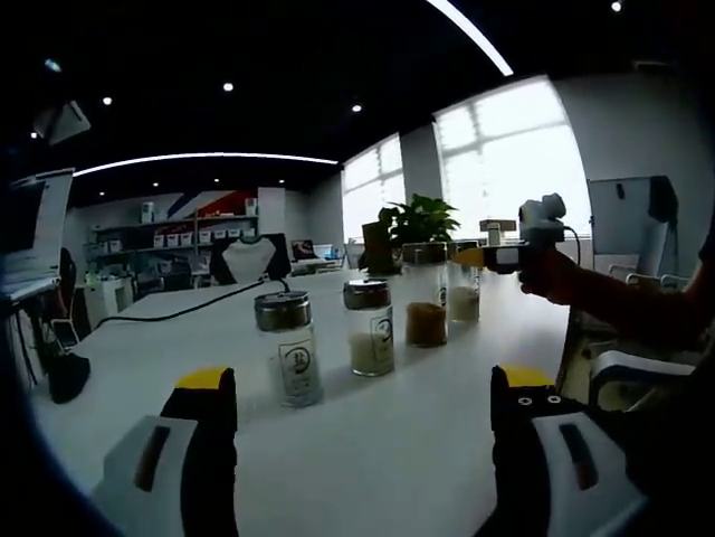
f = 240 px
depth at the spot at (442, 361):
0.22m
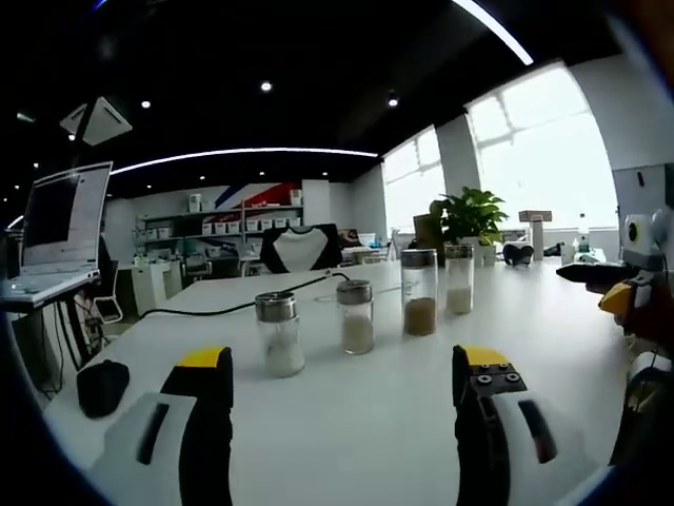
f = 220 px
depth at the spot at (493, 128):
1.92m
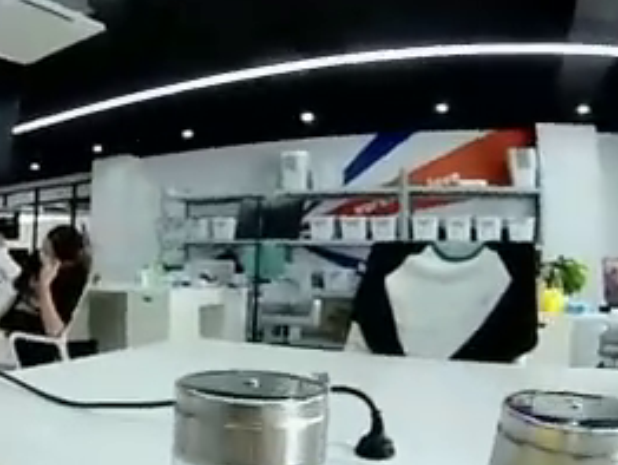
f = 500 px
depth at the spot at (482, 284):
1.06m
